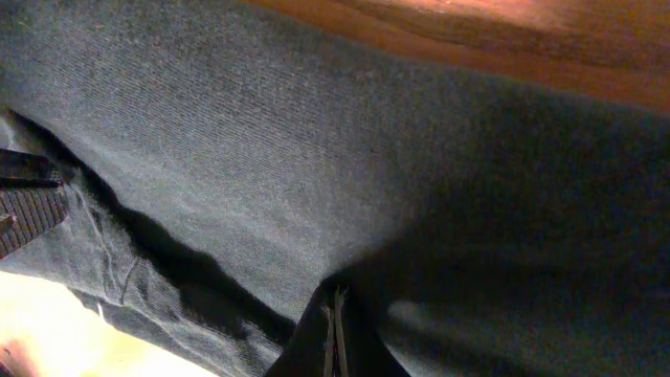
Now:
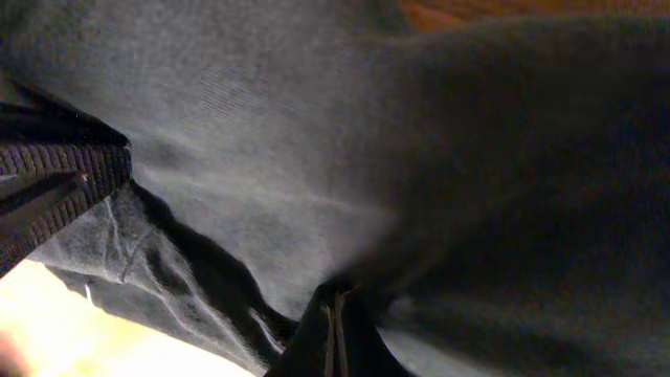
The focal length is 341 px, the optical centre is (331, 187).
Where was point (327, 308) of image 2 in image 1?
on the gripper
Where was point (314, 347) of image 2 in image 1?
on the gripper
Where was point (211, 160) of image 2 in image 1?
[176, 202]
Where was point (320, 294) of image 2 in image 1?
on the gripper
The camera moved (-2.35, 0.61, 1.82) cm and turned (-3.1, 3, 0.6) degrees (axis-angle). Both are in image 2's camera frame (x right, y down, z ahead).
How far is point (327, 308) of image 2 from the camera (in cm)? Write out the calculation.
Same point in image 1: it moves with the camera, so can't triangulate
Depth ≈ 8.0 cm
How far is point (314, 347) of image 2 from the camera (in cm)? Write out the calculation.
Same point in image 1: it moves with the camera, so can't triangulate
Depth ≈ 6.4 cm
